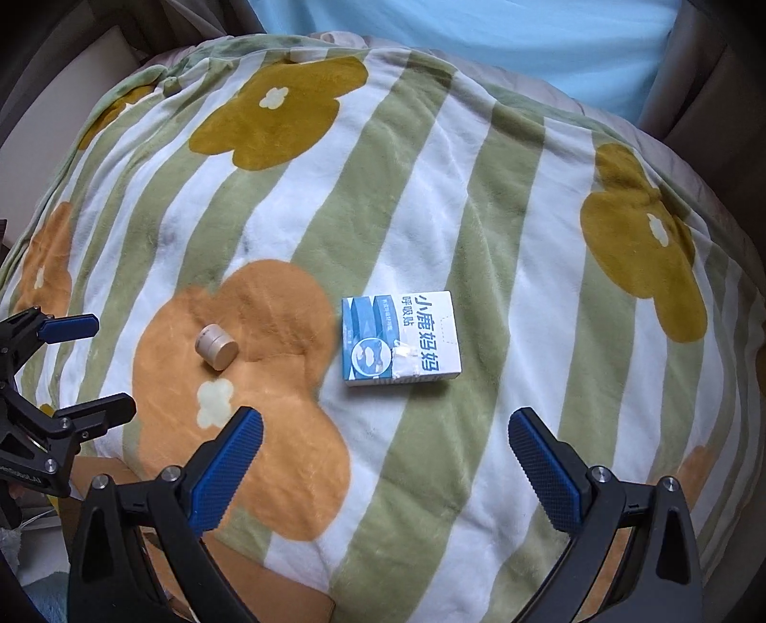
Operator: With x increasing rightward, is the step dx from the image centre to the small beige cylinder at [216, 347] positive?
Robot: no
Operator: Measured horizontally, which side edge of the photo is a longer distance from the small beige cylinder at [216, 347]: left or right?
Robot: right
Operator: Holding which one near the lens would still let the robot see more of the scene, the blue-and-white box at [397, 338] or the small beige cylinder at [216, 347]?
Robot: the small beige cylinder
